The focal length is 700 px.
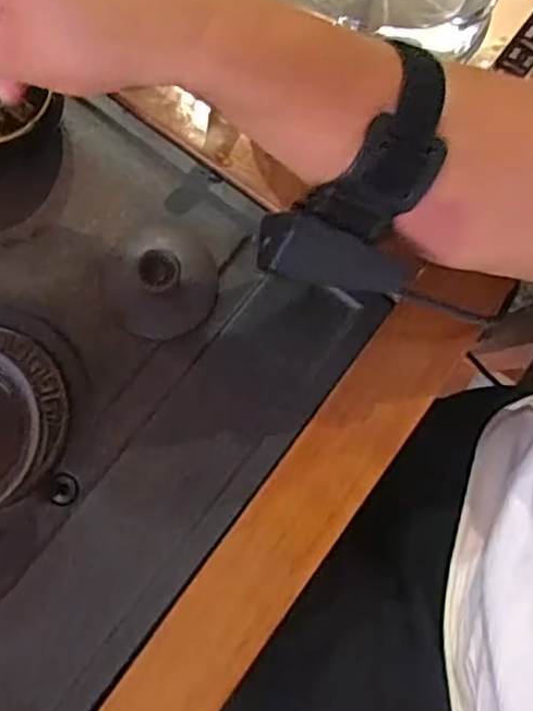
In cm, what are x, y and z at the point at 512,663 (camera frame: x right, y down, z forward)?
(11.5, 14.5, 38.6)

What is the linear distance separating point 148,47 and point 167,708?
30.9 centimetres

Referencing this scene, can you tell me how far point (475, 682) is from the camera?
1.374 ft

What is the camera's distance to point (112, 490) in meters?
0.381

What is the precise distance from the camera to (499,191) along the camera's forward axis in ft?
1.052

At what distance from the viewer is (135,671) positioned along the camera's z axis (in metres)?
0.369

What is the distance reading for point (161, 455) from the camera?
1.268 feet

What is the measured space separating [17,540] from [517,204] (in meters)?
0.303

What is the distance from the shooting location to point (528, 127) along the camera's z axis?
0.322 meters

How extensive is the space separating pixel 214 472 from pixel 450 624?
17.7cm

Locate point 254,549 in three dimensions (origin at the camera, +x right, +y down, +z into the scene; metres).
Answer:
(-0.009, 0.096, 0.380)

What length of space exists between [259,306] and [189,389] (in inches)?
2.53

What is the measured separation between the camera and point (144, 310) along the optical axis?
1.328ft

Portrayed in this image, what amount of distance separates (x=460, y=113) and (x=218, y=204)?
159 millimetres

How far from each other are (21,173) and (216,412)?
18.5cm

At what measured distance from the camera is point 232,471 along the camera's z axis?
39.1cm

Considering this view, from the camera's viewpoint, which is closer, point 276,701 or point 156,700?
point 156,700

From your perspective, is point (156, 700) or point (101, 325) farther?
point (101, 325)

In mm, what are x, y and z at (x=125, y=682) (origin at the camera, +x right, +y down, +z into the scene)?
(-73, 160, 368)

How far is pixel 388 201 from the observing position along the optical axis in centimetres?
31.2
